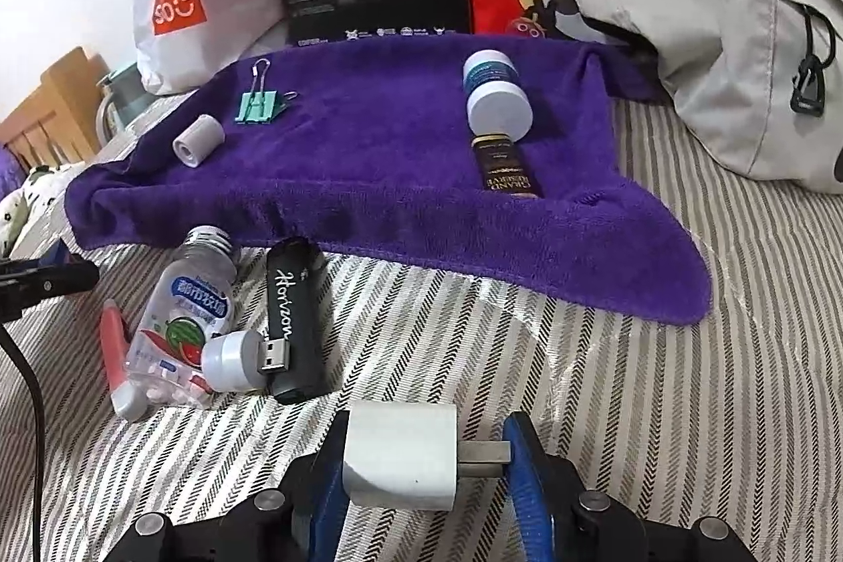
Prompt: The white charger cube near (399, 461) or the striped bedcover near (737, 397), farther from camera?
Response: the striped bedcover

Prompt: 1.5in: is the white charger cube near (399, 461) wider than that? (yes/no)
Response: no

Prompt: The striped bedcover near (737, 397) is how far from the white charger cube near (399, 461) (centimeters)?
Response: 13.1cm

